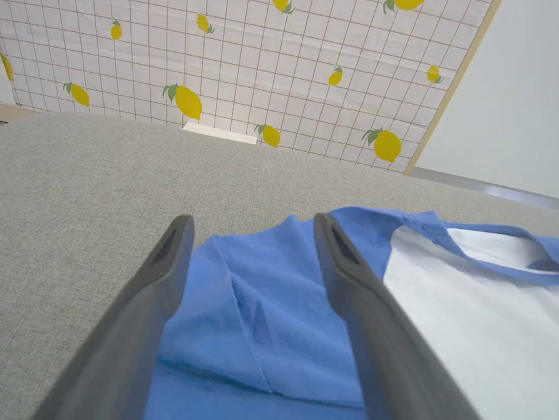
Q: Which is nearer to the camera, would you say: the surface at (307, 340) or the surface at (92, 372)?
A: The surface at (92, 372) is the nearer one.
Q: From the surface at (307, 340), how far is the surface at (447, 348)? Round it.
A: approx 4 inches
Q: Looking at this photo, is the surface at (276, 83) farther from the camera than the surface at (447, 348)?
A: yes
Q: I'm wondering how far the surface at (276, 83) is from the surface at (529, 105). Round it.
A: About 32 inches, straight-line.
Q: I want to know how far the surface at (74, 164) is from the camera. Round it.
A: Estimated at 11 inches.
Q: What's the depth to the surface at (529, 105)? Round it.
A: 39 inches.
